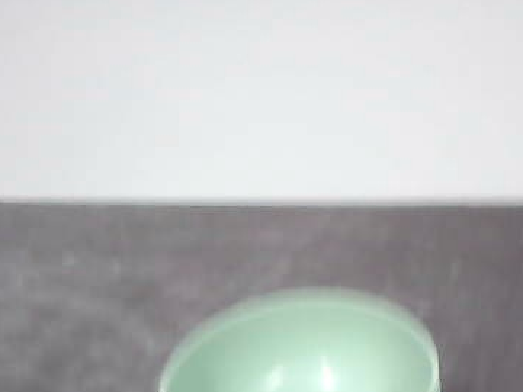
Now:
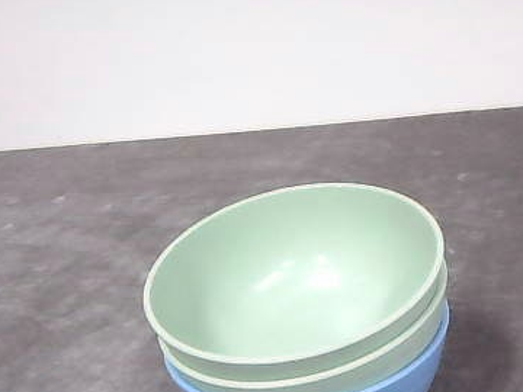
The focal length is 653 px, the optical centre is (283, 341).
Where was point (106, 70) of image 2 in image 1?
[124, 138]
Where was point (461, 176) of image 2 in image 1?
[455, 271]
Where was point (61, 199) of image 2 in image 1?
[72, 259]
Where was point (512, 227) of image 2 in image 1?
[500, 326]
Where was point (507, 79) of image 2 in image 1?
[501, 178]
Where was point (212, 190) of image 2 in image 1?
[218, 263]
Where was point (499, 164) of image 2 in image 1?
[490, 261]
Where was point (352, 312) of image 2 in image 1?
out of view
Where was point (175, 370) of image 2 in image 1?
out of view
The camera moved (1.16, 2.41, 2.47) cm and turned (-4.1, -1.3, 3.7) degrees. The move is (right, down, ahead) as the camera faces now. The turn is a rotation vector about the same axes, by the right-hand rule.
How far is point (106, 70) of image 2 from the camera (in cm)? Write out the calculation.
Same point in image 1: (124, 138)
Lens distortion: small
With the camera's turn undone = (124, 138) rotated by (4.1, 1.3, -3.7) degrees = (121, 97)
Shift in y = 97 − 70 = 27 px
Pixels from centre = 97 − 341 = -244 px
Depth = (focal length × move down − pixels from centre × move ahead) ÷ shift = (653 × 2.41 − (-244) × 2.47) ÷ 27 = (1573.73 − (-602.68)) ÷ 27 = 2176.41 ÷ 27 = 80.6 cm
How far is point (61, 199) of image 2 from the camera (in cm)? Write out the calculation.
Same point in image 1: (72, 259)
Lens distortion: small
With the camera's turn undone = (72, 259) rotated by (4.1, 1.3, -3.7) degrees = (80, 225)
Shift in y = 225 − 199 = 26 px
Pixels from centre = 225 − 341 = -116 px
Depth = (focal length × move down − pixels from centre × move ahead) ÷ shift = (653 × 2.41 − (-116) × 2.47) ÷ 26 = (1573.73 − (-286.52)) ÷ 26 = 1860.25 ÷ 26 = 71.5 cm
